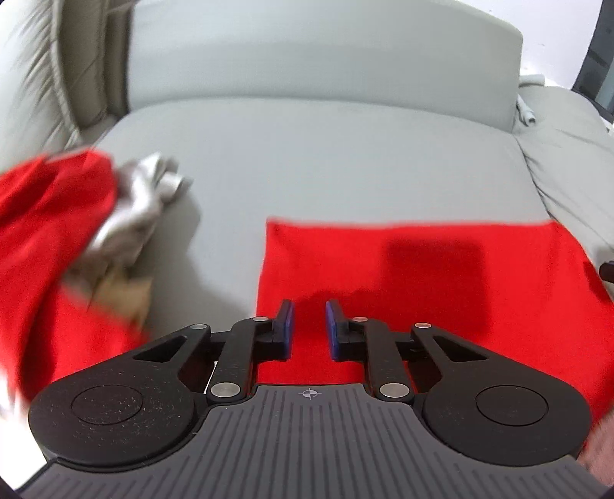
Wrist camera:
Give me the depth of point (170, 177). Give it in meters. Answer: 0.311 meters.
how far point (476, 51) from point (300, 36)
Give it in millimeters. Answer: 356 millimeters.
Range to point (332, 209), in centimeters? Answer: 31.0 centimeters.
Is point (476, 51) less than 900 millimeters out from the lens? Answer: Yes.
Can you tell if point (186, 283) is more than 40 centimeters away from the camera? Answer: No.
